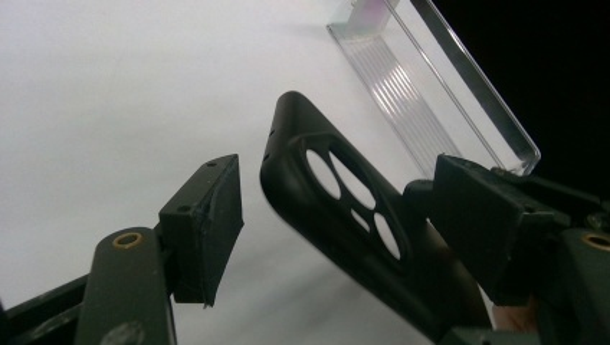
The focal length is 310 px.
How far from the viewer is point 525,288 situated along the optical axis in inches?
2.93

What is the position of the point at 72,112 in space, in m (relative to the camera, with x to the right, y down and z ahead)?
(-0.141, -0.036, 0.187)

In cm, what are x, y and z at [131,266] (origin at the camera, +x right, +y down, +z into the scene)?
(-3.5, 1.9, 6.2)

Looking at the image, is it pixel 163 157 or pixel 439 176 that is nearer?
pixel 439 176

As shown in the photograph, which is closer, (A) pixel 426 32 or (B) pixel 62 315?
(B) pixel 62 315

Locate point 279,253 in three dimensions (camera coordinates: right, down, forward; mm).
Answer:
(-18, 56, 216)

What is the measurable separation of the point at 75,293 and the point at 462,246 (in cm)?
9.8

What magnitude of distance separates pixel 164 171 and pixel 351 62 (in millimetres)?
245

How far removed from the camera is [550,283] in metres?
0.07

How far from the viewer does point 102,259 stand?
6.4cm

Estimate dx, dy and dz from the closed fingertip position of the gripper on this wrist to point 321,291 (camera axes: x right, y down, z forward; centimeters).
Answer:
(0.2, 8.2, 10.8)

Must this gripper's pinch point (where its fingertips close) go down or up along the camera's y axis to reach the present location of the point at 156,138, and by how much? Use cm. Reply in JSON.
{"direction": "up", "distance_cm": 2.5}

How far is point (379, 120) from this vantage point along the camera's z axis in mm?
337

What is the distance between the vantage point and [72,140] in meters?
0.18

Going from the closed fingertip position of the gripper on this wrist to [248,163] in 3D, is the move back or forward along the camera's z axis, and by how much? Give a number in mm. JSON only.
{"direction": "forward", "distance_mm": 122}

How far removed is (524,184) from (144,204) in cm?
21.9

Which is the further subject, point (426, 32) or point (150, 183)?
point (426, 32)

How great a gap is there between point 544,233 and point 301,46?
298mm

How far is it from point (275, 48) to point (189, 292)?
0.27 meters

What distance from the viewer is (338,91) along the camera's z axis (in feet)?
1.06

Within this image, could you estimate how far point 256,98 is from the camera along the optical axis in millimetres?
264

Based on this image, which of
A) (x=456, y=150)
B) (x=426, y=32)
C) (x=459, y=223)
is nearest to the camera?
(x=459, y=223)

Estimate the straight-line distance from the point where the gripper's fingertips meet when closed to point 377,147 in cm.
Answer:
21.7

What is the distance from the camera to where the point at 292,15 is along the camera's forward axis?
338 millimetres

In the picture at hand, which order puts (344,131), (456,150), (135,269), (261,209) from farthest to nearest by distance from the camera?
1. (456,150)
2. (344,131)
3. (261,209)
4. (135,269)

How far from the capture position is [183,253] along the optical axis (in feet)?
0.24

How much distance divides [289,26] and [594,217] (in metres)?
0.29
